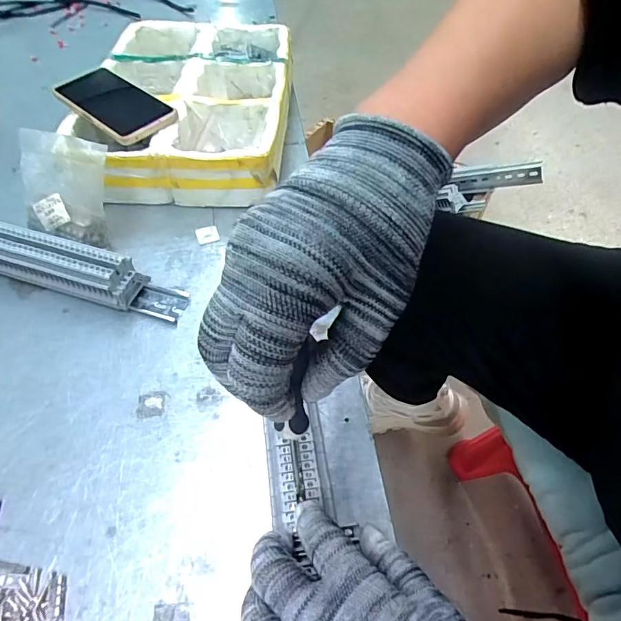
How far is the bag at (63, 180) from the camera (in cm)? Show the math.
Endpoints: (62, 134), (62, 237)
Real span ≈ 11.1 cm
Span in the image = 237 - 134 = 103 px
Focal length ≈ 440 px
Distance from the camera = focal length × real span / span in the image = 440 × 11.1 / 103 = 47.4 cm
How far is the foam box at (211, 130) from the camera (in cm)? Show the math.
Endpoints: (101, 64), (292, 64)
Real span ≈ 26.8 cm
Span in the image = 292 - 101 = 191 px
Distance from the camera = focal length × real span / span in the image = 440 × 26.8 / 191 = 61.7 cm
